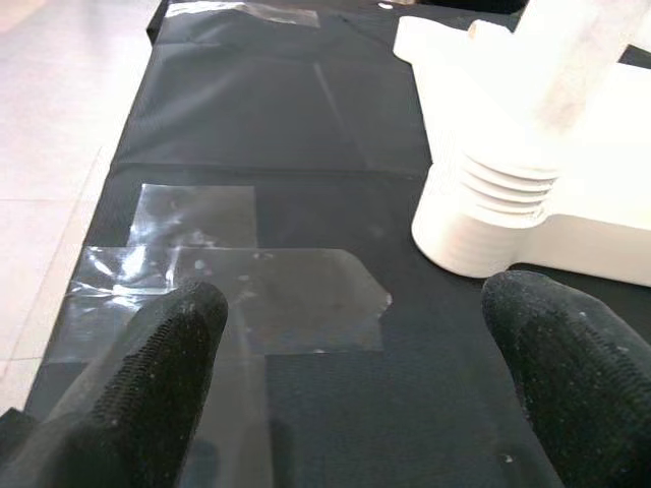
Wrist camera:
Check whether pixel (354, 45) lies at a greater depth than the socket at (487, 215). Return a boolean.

True

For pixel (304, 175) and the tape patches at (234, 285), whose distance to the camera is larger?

Pixel (304, 175).

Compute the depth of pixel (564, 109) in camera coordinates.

156 millimeters.

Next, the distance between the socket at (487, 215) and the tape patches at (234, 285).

121 millimeters.

